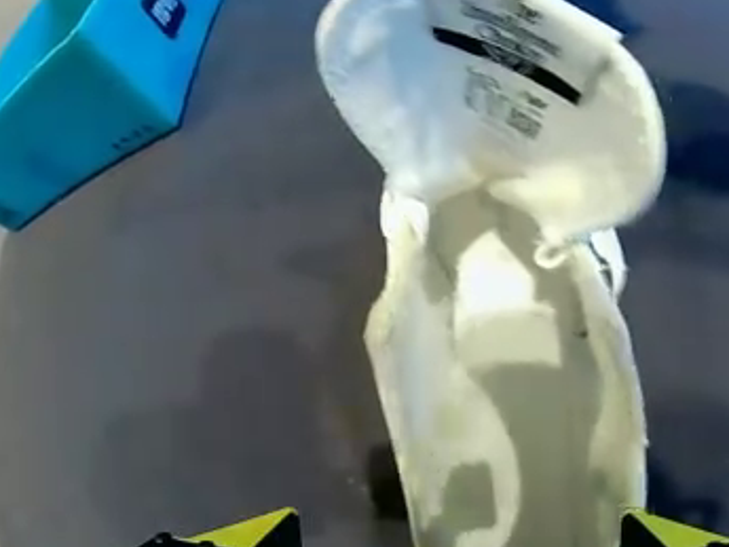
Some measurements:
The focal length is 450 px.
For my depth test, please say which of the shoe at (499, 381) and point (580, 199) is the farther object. The shoe at (499, 381).
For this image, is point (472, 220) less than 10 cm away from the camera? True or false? False.
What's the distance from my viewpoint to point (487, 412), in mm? 199 mm.
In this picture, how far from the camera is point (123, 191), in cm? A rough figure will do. 36 cm.
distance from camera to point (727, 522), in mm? 139 mm.
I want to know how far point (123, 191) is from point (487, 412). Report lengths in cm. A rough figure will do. 35 cm.
